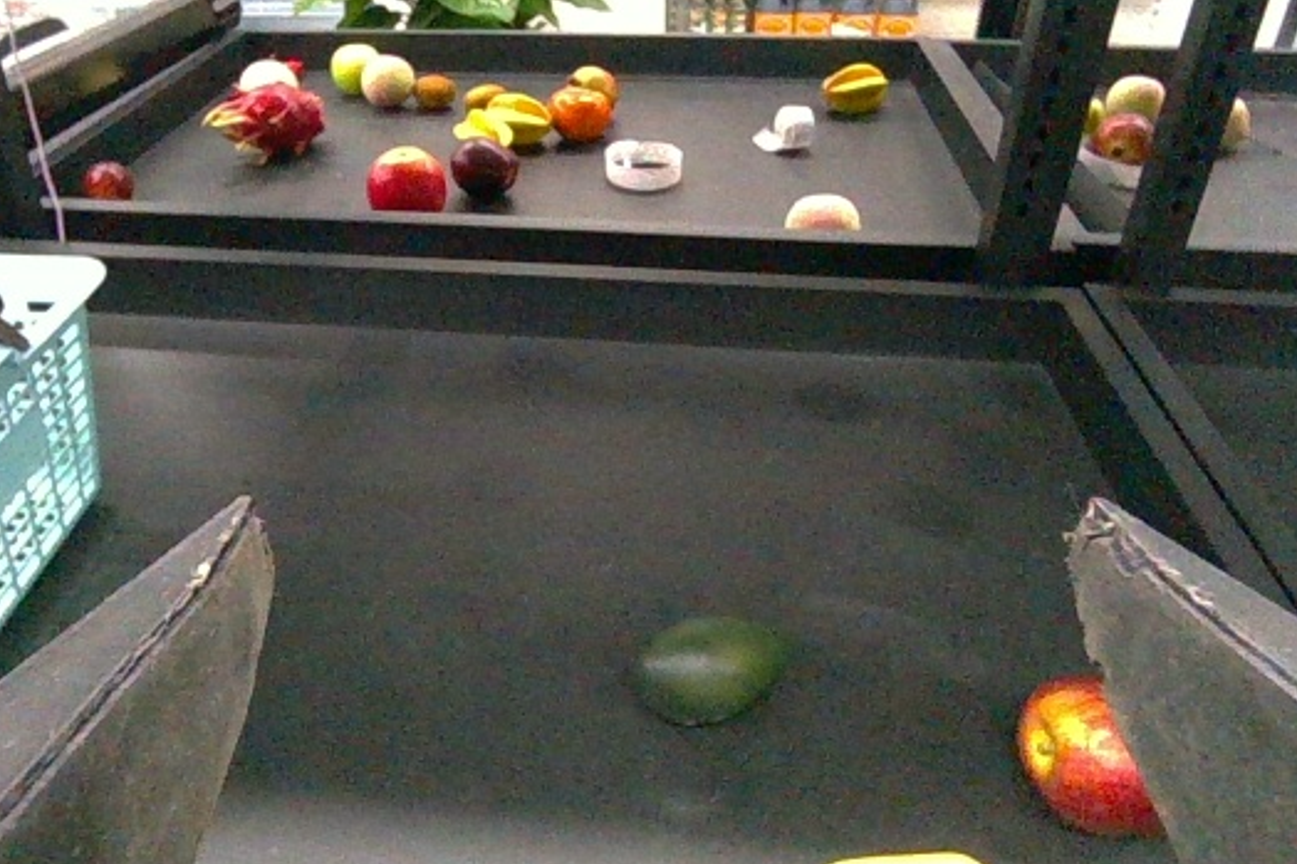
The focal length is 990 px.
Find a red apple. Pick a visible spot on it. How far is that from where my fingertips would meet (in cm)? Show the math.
Where the fingertips would meet: at (642, 522), depth: about 10.0 cm
Red apple: at (407, 179), depth: about 114.3 cm
Forward = object depth - fingertip depth = 114.3 - 10.0 = 104.3 cm
Right of the fingertips: about -19.1 cm
Down from the fingertips: about -16.3 cm
Straight-line distance = sqrt(forward^2 + right^2 + down^2) = sqrt(104.3^2 + (-19.1)^2 + (-16.3)^2) = 107.3 cm
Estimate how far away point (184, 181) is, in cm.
127.2
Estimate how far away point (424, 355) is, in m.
0.934
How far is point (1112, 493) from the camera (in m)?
0.744
